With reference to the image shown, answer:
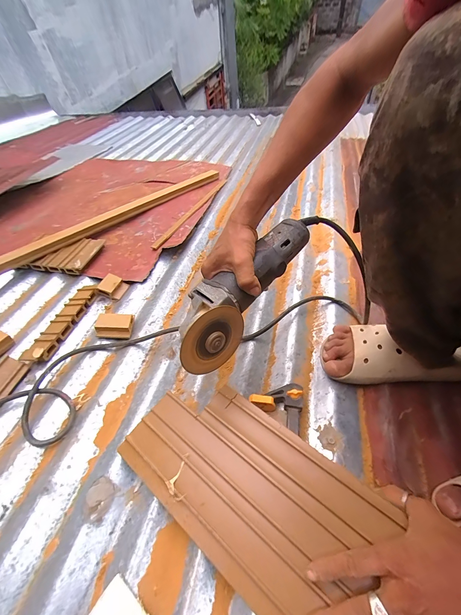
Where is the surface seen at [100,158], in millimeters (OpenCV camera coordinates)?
(-631, -725, 1316)

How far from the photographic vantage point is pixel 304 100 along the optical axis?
34.7 cm

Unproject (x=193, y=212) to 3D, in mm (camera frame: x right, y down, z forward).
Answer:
(-118, -305, 869)

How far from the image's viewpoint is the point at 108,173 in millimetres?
1161

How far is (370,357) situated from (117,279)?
22.49 inches

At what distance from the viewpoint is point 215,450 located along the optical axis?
36.8cm

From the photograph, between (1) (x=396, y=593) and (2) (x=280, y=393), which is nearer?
(1) (x=396, y=593)

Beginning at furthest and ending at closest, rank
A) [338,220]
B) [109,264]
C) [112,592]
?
[338,220]
[109,264]
[112,592]

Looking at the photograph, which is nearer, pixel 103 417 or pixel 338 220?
pixel 103 417

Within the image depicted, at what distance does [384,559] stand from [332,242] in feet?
2.17

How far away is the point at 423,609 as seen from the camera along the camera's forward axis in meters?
0.22

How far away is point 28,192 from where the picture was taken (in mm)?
1049

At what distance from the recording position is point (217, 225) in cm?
84.7

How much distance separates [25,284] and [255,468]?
0.71 meters

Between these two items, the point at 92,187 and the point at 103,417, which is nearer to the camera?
the point at 103,417

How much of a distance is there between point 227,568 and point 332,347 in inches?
13.47

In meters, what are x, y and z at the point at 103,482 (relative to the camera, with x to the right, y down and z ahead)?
(-0.178, 0.246, 0.380)

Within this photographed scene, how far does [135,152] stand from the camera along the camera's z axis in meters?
1.38

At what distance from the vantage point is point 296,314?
581 mm

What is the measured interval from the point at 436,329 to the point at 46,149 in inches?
76.81

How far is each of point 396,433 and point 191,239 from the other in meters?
0.66

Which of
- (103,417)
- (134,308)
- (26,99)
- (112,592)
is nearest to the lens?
(112,592)

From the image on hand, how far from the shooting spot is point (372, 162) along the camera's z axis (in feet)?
0.79
